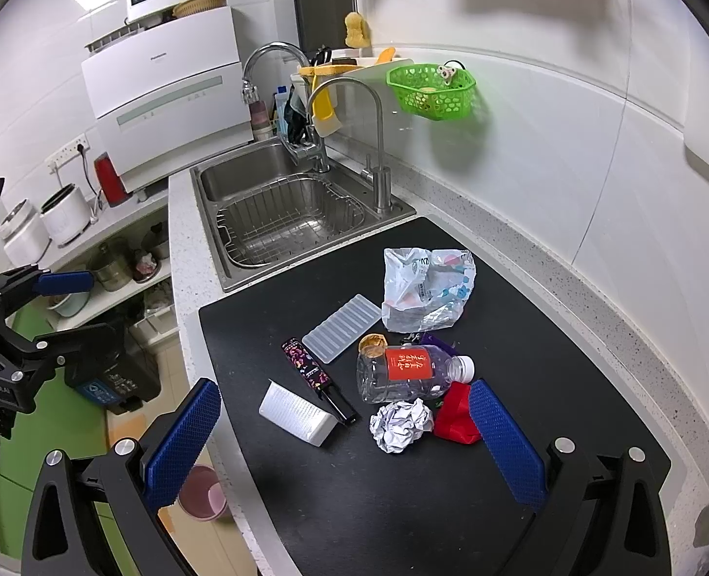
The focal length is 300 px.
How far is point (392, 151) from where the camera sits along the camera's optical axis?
2.177 feet

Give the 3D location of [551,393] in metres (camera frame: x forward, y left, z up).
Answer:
(0.305, -0.254, -0.131)

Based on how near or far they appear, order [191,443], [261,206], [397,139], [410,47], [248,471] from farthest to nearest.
[261,206], [397,139], [410,47], [248,471], [191,443]

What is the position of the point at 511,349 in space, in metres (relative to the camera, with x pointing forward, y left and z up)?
(0.357, -0.212, -0.081)

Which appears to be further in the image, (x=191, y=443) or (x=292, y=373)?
(x=292, y=373)

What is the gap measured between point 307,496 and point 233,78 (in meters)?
1.146

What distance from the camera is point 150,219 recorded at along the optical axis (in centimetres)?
120.3

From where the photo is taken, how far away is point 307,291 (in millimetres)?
452

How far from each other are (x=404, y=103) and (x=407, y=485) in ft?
1.757

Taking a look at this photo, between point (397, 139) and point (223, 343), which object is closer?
point (223, 343)

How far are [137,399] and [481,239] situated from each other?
158.7 cm

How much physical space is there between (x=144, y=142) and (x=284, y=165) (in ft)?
1.790

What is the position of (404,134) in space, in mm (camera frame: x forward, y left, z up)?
(595, -113, 340)

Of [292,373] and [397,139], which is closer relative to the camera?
[292,373]

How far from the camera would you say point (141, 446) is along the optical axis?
6.1 cm

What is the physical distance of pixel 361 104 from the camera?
0.671 m

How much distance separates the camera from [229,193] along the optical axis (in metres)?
1.026

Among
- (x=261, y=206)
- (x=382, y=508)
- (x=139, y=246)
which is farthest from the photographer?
(x=139, y=246)

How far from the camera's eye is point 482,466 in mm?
257

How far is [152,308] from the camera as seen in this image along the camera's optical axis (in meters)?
1.258

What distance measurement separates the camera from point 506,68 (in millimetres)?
309

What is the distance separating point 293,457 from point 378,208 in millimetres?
488

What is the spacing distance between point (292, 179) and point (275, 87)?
669mm
